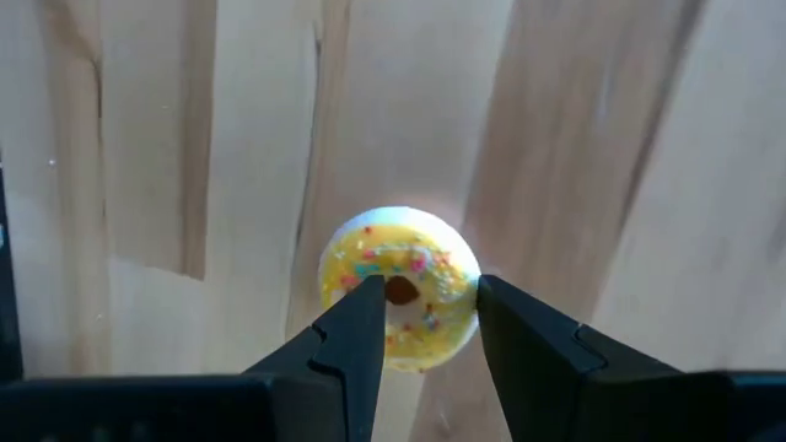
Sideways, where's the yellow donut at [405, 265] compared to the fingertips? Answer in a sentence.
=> It comes to 0.9 centimeters to the left.
